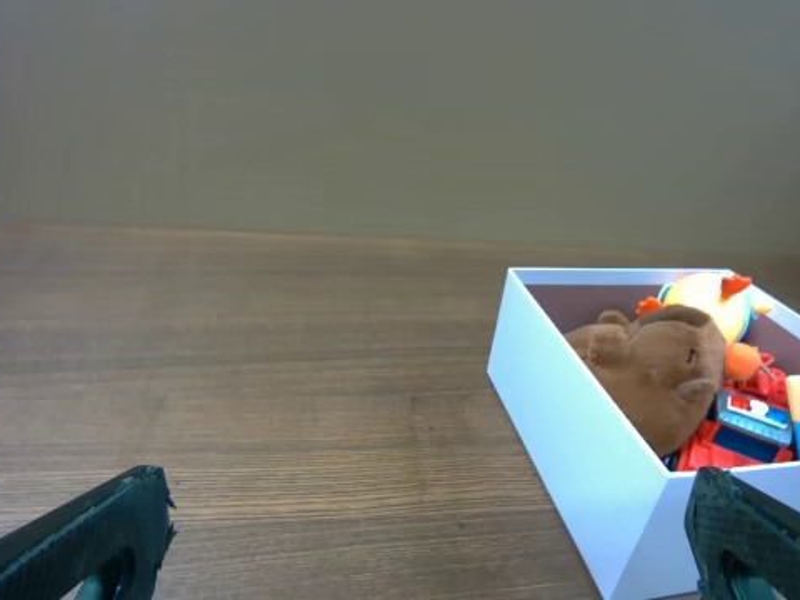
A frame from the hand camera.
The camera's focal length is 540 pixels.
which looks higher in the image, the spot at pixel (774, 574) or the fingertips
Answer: the fingertips
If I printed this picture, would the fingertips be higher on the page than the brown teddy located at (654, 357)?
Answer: no
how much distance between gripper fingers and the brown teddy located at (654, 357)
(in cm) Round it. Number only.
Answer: 24
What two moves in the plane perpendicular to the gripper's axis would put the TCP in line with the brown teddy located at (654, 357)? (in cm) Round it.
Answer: right by 13; down by 9
